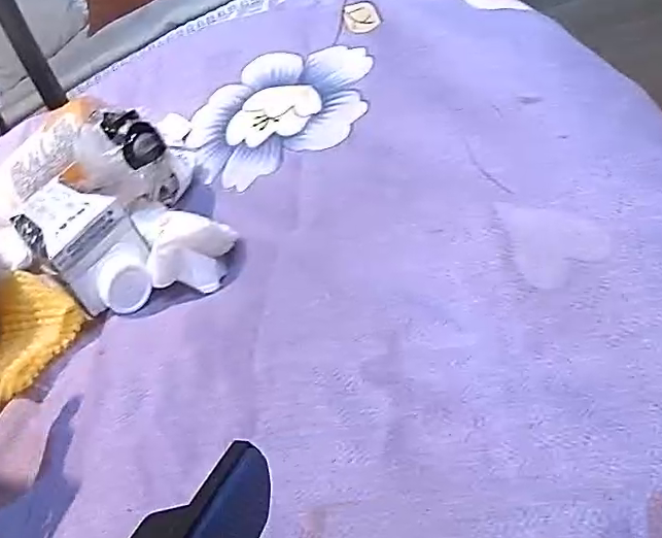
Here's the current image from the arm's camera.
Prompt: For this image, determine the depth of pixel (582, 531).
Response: 13.9 centimetres

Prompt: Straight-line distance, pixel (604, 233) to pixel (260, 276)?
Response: 14.3 centimetres

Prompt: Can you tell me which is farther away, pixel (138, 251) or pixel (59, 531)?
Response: Pixel (138, 251)

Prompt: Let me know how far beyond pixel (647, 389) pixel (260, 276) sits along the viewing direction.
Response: 11.5 centimetres

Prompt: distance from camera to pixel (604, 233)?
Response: 19.5 centimetres

